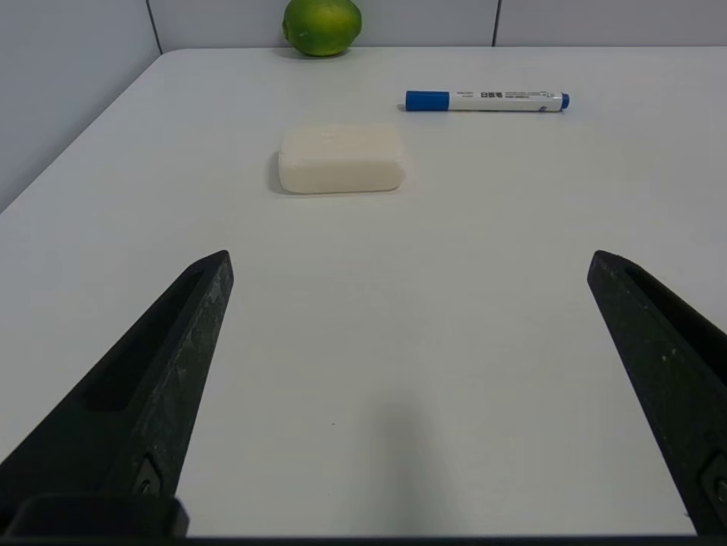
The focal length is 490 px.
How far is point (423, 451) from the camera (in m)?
0.189
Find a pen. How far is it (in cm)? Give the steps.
Position in the image: (487, 101)
Endpoints: (404, 101), (568, 101)
Size in pixels = 568 - 404 = 164 px
Real size ≈ 14.3 cm
Distance from the camera = focal length × real size / size in pixels = 490 × 14.3 / 164 = 42.7 cm
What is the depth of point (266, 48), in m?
0.583
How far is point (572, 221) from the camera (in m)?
0.306
